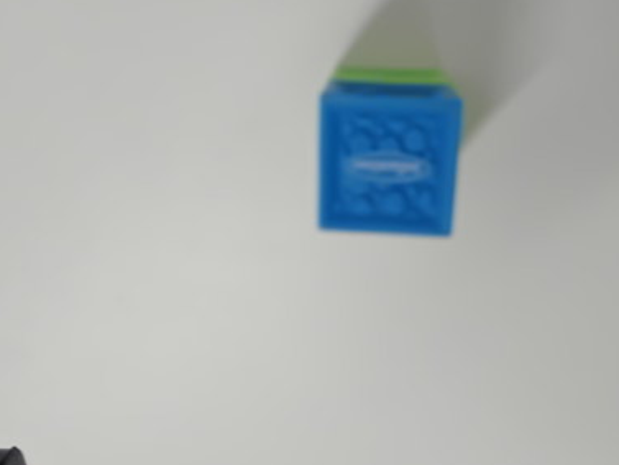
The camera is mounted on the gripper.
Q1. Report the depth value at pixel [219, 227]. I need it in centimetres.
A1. 43.8 centimetres

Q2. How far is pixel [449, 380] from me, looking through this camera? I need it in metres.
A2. 0.450 metres

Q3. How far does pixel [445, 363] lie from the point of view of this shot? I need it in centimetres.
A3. 44.7 centimetres

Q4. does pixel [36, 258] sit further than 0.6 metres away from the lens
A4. no

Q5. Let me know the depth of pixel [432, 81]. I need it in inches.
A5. 15.2 inches

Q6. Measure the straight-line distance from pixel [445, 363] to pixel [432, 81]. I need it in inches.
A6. 6.1 inches

